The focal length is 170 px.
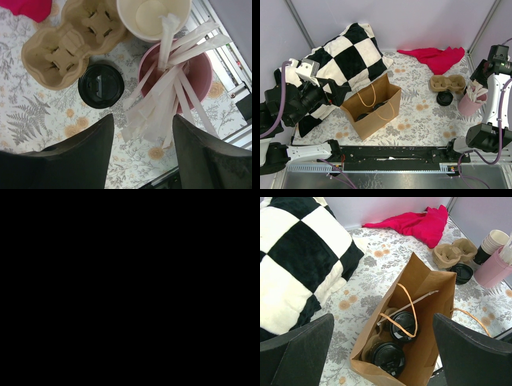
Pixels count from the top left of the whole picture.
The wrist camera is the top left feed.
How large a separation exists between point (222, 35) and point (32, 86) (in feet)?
1.382

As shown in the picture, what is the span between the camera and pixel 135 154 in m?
0.444

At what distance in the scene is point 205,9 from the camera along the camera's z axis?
0.362 m

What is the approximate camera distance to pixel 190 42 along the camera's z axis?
0.654 ft

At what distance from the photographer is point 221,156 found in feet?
0.172

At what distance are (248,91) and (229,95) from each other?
1.91 inches

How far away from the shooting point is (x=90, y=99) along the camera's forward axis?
0.378 metres

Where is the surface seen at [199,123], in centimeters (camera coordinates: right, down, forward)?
(17.9, 7.2, 39.8)

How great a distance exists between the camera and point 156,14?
298 millimetres

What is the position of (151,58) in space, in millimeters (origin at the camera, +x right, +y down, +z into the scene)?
(38, -52, 244)

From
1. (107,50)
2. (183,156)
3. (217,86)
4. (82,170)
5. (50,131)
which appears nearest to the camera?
(82,170)

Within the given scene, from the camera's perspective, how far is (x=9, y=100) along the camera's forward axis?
1.478ft

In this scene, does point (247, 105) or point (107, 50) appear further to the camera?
point (247, 105)

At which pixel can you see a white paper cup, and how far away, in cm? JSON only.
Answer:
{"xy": [152, 15], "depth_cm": 30.0}

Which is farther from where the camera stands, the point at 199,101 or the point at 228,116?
the point at 228,116

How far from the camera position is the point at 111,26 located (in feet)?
1.114

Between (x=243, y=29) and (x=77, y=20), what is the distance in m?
0.322

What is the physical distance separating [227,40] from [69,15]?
0.870 ft
